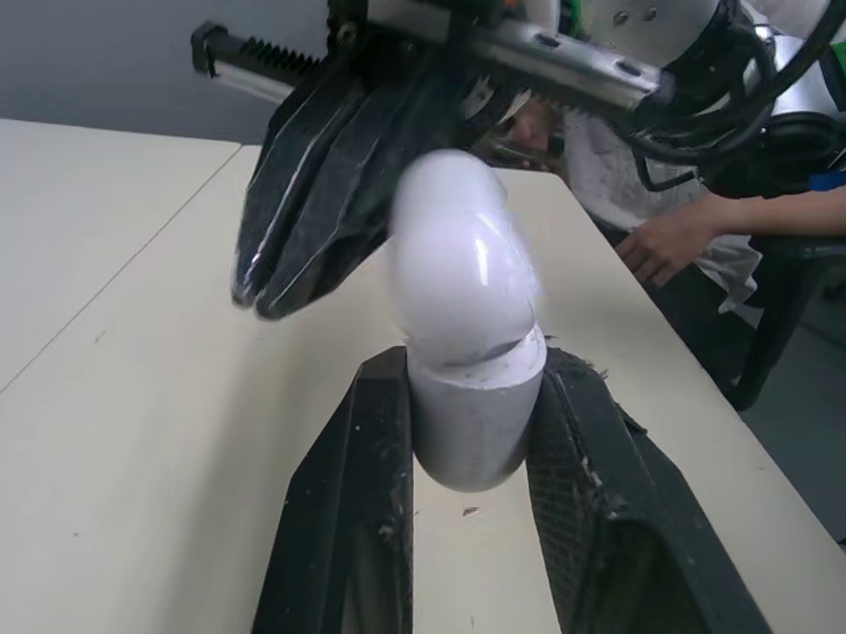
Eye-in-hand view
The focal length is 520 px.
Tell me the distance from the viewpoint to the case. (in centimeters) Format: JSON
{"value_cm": 6.6}
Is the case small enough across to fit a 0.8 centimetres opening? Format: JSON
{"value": false}
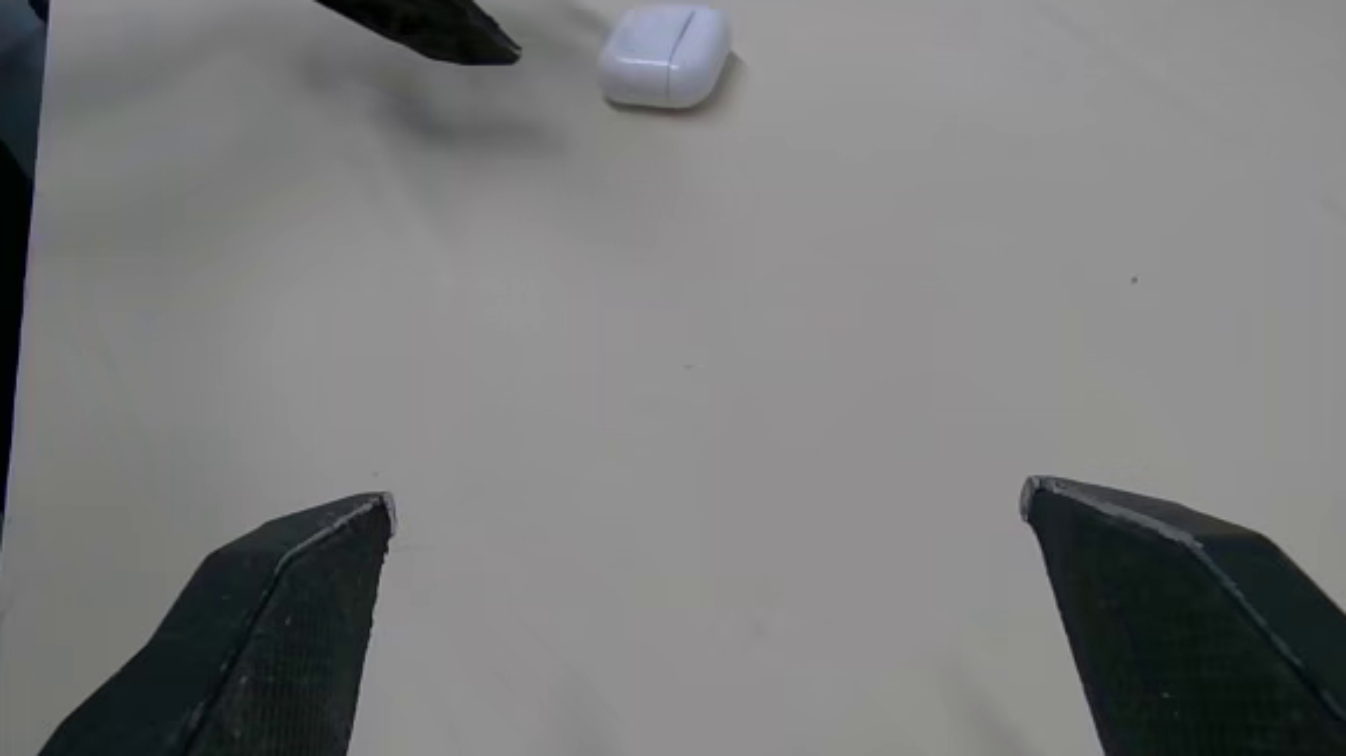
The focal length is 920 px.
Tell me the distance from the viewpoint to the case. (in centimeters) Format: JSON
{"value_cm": 31.8}
